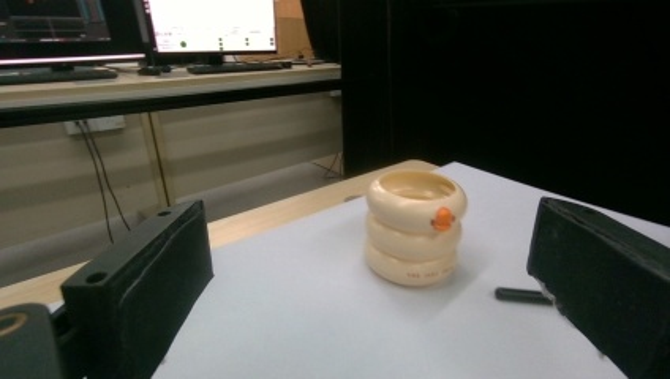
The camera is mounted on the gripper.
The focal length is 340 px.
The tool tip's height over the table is 19.0 centimeters.
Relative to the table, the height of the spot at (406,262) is 3.1 centimeters.
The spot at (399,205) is 9.3 centimeters above the table.
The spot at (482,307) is 0.0 centimeters above the table.
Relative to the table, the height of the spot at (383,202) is 9.1 centimeters.
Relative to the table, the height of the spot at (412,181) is 8.6 centimeters.
